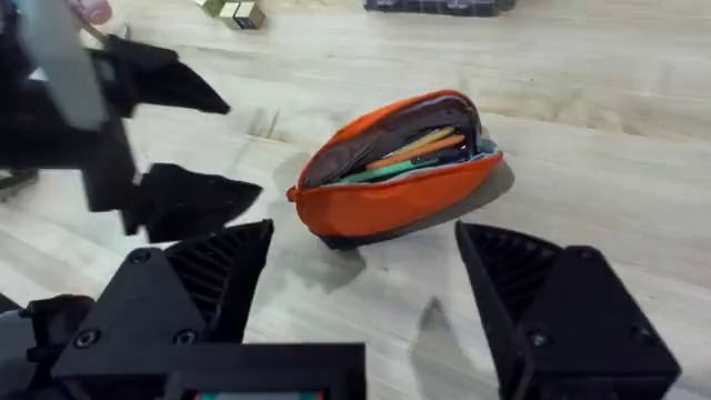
Tell me how far into the scene the pens located at x=406, y=156 sits, measured from the camera.
0.452 m.
Could you estimate how far pixel x=94, y=107 is from the camera?
0.235 m.
At what distance from the camera does pixel x=172, y=212 appear?
0.267 m.
Determine whether pixel x=592, y=120 is positioned at a distance of less than 1 m from the camera.
Yep.
Distance, pixel x=172, y=212 to pixel x=592, y=120?
0.421 m.
From this vantage point, how far off is pixel x=537, y=37?
0.494 m.
Check whether the distance from the camera to pixel x=369, y=145 exceeds 0.78 m.
Nope.
How far is pixel x=674, y=36 from me, looking through this camera?
0.439 m.
